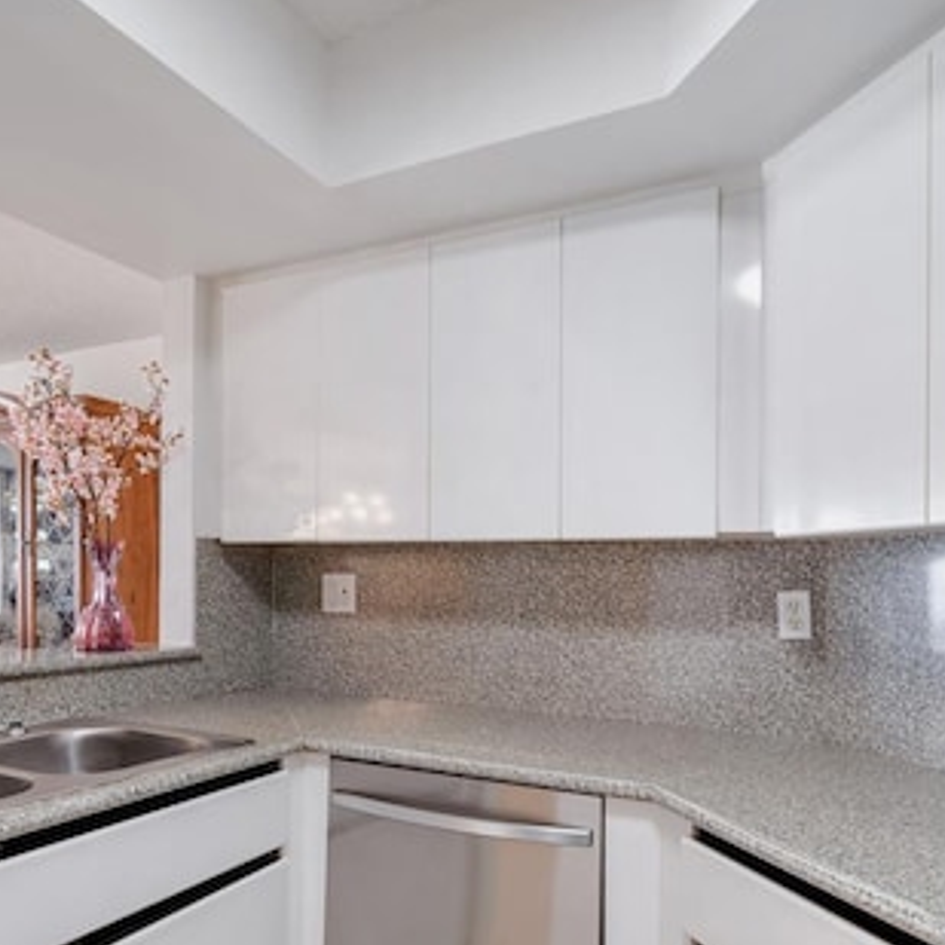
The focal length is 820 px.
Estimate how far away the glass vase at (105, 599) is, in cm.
220.7
